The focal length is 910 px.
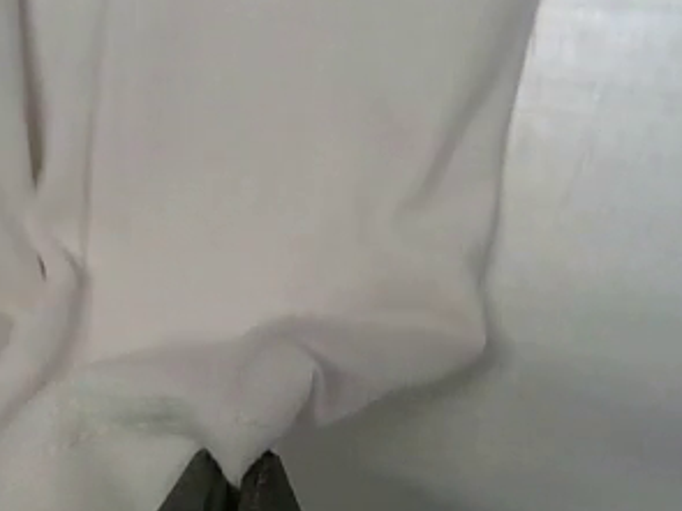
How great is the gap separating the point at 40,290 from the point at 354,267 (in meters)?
0.08

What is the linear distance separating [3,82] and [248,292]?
3.02 inches

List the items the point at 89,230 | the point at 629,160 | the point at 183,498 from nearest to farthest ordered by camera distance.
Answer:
the point at 183,498
the point at 629,160
the point at 89,230

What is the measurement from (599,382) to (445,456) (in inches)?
1.45

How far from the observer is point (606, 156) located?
0.19 meters

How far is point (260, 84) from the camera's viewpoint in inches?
8.08

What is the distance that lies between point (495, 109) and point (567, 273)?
0.04 meters

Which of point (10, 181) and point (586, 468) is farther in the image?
point (10, 181)

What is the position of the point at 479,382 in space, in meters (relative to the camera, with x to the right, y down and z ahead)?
(0.030, 0.028, 0.199)

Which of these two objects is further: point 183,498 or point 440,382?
point 440,382

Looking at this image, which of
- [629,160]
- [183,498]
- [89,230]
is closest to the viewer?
[183,498]

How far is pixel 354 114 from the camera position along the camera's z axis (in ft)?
0.66

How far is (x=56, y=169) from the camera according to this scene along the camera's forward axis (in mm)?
216

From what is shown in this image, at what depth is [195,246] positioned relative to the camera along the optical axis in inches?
8.20

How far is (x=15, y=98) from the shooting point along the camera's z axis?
0.701ft

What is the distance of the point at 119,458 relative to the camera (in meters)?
0.15

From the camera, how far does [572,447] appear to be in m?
0.20

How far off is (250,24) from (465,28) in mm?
47

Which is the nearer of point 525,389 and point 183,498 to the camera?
point 183,498

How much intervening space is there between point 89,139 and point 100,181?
0.01 metres

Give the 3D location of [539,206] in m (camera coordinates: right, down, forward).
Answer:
(0.041, -0.010, 0.195)

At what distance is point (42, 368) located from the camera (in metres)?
0.21

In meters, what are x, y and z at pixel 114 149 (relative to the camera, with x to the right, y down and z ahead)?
(-0.053, -0.024, 0.212)
